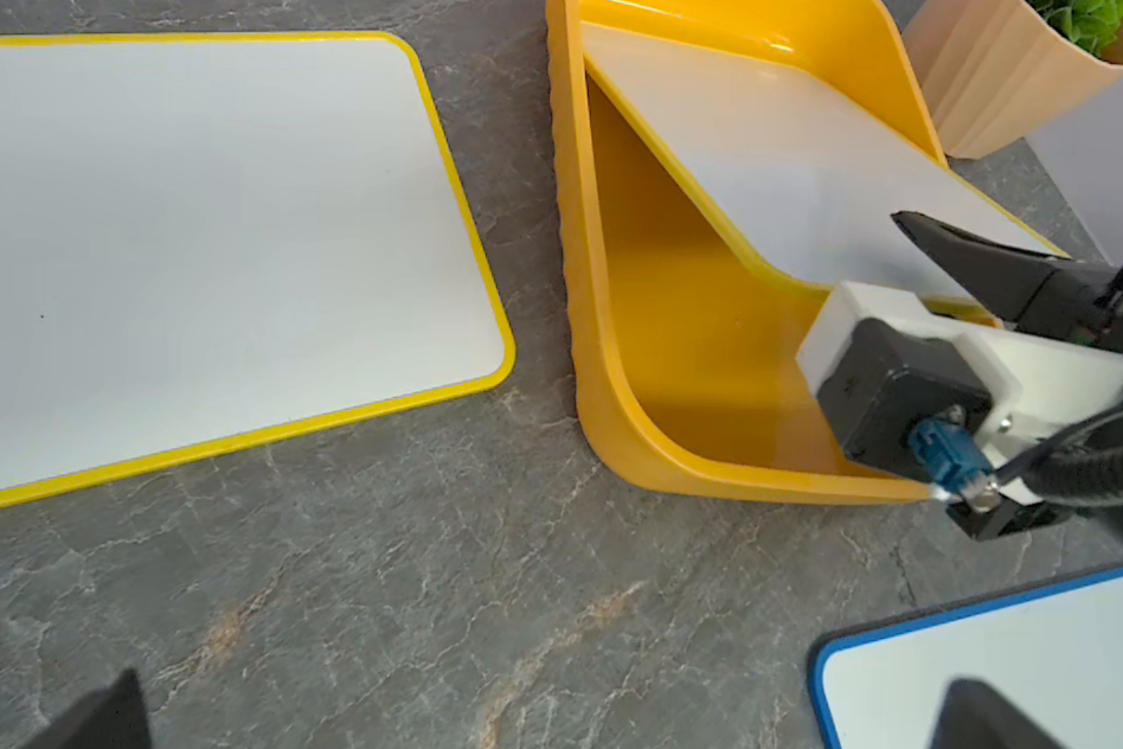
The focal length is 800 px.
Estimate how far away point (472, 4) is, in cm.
51.1
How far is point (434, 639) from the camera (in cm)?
33.4
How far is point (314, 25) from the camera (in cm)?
45.8
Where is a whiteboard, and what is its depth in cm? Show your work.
Location: (100, 257)
Edges: (116, 38), (124, 473)
Size in pixels = √((124 - 116)² + (473 - 38)²) = 435 px
Actual size ≈ 20.8 cm
Depth = focal length · actual size / size in pixels = 800 · 20.8 / 435 = 38.3 cm
